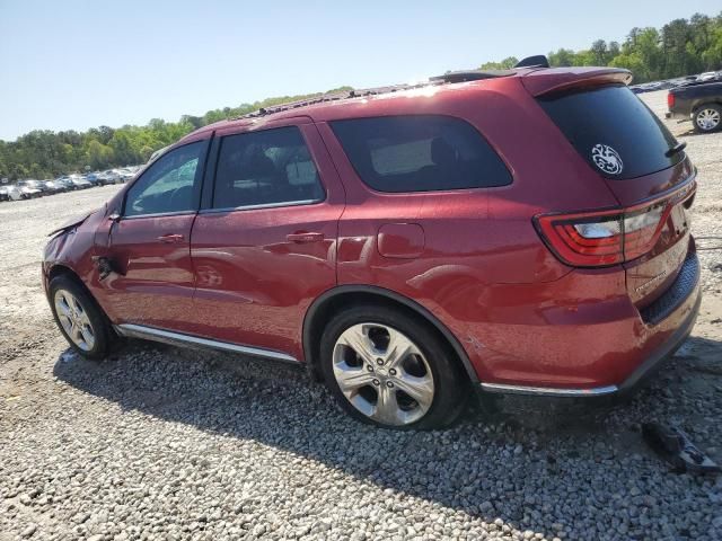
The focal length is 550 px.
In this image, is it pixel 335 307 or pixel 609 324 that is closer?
pixel 609 324

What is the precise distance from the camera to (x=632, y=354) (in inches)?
91.6

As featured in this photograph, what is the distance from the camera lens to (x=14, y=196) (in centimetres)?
5022

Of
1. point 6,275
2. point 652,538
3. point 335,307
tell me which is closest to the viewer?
point 652,538

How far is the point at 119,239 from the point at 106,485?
1.83 meters

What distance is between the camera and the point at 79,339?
475 cm

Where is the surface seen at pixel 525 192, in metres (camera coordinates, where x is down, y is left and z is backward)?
(-0.33, -0.69, -2.32)

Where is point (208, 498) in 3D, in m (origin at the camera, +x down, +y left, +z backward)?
(1.14, 0.76, -2.76)

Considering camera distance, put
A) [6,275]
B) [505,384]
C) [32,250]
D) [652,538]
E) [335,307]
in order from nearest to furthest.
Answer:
[652,538]
[505,384]
[335,307]
[6,275]
[32,250]

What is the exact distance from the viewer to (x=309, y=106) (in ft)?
10.5

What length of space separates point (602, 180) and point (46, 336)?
544 centimetres

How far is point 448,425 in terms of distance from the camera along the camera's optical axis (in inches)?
115

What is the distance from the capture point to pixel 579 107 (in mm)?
2482

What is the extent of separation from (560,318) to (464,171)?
2.52ft

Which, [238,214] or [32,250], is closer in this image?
[238,214]

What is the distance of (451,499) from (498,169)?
1.49 m

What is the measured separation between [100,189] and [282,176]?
5392 cm

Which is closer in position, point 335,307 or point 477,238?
point 477,238

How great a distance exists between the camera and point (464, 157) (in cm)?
252

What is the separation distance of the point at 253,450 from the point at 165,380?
1.42 metres

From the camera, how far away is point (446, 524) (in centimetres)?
236

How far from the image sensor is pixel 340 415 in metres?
3.33

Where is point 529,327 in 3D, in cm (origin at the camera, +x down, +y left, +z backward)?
(24, -72, -236)
